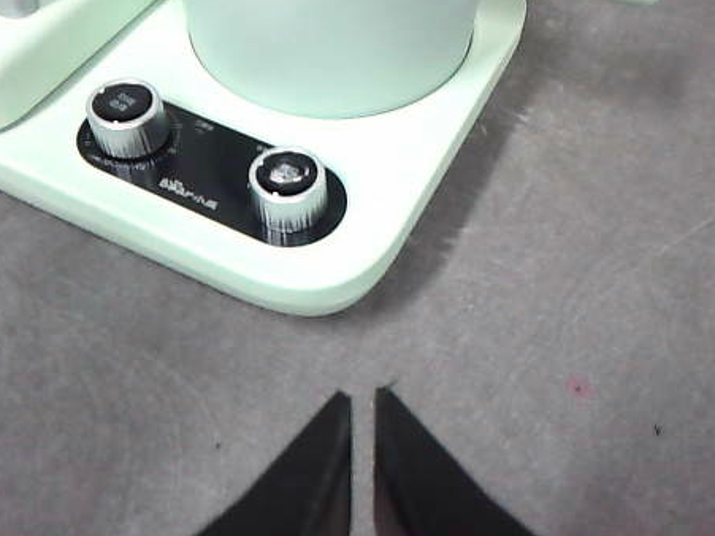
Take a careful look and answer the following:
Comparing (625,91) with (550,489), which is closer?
(550,489)

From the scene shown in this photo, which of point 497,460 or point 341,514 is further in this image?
point 497,460

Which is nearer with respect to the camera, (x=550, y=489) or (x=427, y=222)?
(x=550, y=489)

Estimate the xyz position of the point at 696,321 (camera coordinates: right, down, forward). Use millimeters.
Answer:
(167, 26, 355)

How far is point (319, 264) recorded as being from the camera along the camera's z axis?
0.303 meters

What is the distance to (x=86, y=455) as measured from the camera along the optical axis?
0.311 m

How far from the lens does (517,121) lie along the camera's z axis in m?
0.430

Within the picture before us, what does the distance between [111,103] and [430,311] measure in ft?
0.586

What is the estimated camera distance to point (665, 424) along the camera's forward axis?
32.5 cm

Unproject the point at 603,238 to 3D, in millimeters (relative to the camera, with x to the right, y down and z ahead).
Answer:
(132, -16, 382)

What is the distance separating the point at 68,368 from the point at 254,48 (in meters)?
0.170

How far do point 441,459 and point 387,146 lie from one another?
0.258 meters

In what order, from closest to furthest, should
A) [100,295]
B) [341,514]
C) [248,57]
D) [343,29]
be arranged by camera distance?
1. [341,514]
2. [343,29]
3. [248,57]
4. [100,295]

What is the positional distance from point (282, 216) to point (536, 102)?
0.703ft

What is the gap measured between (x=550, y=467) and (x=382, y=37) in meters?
0.202

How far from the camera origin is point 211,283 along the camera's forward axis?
0.319 m

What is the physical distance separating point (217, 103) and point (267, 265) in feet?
0.332

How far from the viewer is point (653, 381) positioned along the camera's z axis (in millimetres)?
337

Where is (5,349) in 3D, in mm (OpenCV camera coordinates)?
(-164, 38, 337)

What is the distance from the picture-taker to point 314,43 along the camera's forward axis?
1.024 ft

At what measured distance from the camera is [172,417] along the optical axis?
321 mm

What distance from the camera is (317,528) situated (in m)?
0.084

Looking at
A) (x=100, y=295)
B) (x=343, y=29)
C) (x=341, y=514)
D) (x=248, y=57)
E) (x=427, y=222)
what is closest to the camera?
(x=341, y=514)
